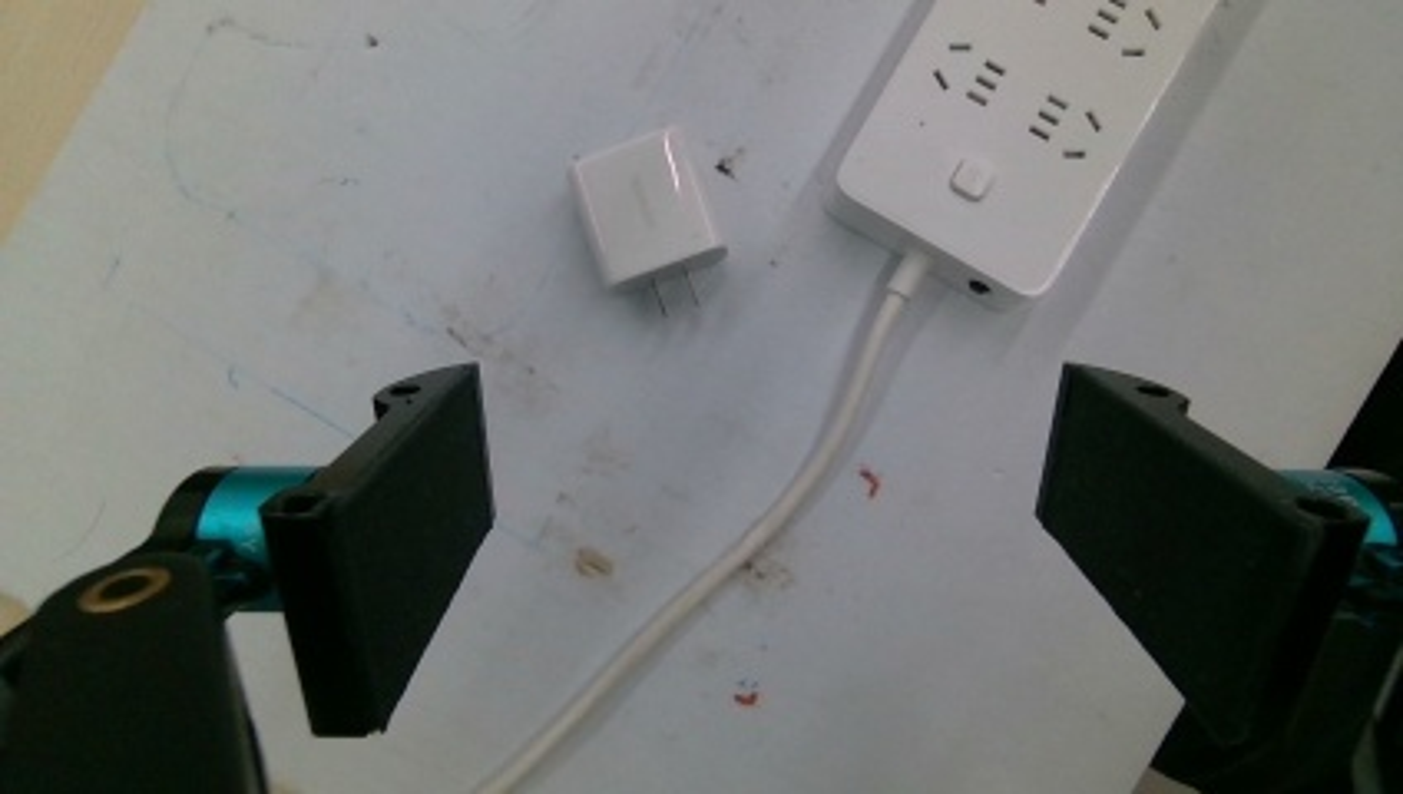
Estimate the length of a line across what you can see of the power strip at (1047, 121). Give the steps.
Real size ≈ 8.5 cm
Endpoints: (912, 42), (1120, 164)
Size in pixels = √((1120 - 912)² + (164 - 42)²) = 241 px
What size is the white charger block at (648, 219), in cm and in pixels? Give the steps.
Real size ≈ 4.9 cm
Endpoints: (622, 147), (667, 272)
Size in pixels = √((667 - 622)² + (272 - 147)²) = 133 px
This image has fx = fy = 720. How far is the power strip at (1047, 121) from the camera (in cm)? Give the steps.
Depth = focal length · real size / size in pixels = 720 · 8.5 / 241 = 25.4 cm
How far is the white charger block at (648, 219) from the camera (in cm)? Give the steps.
Depth = focal length · real size / size in pixels = 720 · 4.9 / 133 = 26.5 cm
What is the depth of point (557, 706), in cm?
28.0
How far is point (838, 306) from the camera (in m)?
0.281
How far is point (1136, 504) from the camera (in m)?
0.089
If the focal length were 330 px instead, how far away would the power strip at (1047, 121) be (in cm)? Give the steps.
Depth = focal length · real size / size in pixels = 330 · 8.5 / 241 = 11.6 cm
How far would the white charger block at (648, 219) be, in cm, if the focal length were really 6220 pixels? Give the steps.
Depth = focal length · real size / size in pixels = 6220 · 4.9 / 133 = 229.2 cm
